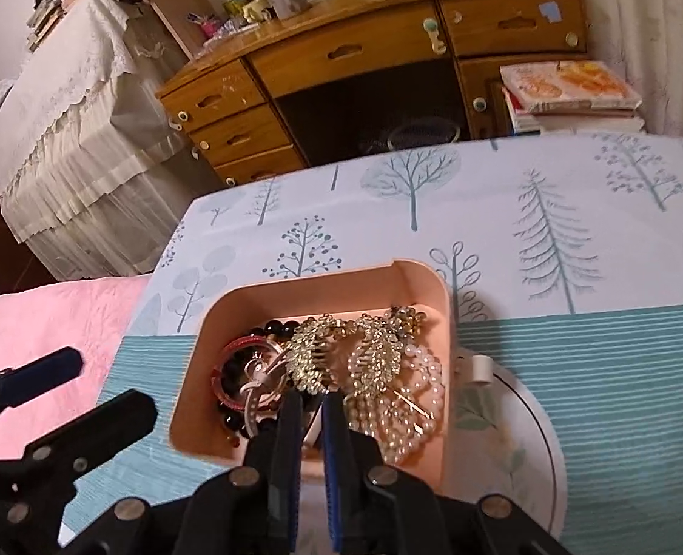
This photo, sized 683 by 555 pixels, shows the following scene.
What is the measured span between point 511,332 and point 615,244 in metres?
0.115

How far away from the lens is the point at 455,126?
1093 mm

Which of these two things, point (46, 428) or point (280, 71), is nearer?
point (46, 428)

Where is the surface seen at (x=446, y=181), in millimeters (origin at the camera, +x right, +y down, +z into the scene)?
(96, -88, 322)

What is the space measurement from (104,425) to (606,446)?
0.787 feet

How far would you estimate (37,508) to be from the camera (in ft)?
0.189

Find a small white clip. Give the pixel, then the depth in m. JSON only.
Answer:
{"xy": [478, 368], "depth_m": 0.183}

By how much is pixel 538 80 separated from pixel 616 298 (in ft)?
1.795

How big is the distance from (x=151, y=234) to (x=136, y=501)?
1.526 meters

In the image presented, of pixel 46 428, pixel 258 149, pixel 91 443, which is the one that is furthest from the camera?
pixel 258 149

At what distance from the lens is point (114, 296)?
669 mm

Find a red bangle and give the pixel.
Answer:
[227,374]

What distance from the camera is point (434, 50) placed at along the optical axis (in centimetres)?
72.7

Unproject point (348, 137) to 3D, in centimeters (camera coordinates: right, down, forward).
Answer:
(3.1, -49.4, 124.3)

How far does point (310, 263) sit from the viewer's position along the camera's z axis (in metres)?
0.324

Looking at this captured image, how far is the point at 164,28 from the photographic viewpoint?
99.3 centimetres

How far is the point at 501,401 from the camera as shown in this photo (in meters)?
0.195

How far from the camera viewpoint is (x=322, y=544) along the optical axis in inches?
6.96

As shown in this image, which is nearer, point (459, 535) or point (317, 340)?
point (459, 535)
